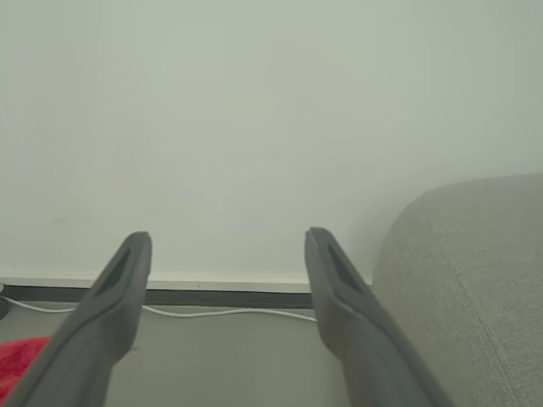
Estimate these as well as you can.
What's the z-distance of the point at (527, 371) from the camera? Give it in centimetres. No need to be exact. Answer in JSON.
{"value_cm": 25}
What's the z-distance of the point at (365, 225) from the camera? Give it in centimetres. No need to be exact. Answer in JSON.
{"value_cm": 68}
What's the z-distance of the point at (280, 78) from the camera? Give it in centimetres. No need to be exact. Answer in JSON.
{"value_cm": 56}
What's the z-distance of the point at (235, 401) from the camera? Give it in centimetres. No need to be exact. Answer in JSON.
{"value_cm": 61}
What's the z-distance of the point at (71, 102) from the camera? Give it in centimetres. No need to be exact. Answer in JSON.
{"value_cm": 58}
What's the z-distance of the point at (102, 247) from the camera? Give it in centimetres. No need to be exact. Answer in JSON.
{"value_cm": 74}
